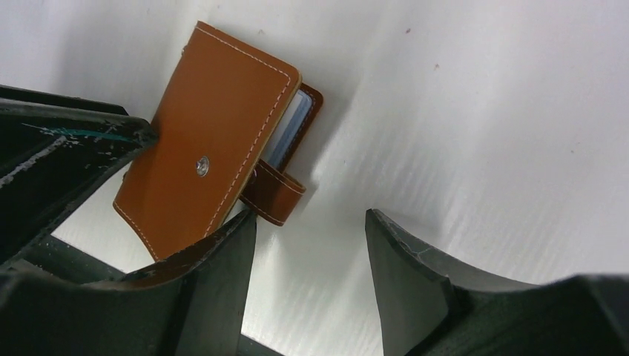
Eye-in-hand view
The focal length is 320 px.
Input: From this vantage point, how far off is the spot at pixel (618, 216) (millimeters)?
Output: 129mm
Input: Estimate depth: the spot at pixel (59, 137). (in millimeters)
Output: 121mm
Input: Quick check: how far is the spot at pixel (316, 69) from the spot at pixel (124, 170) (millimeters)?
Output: 119mm
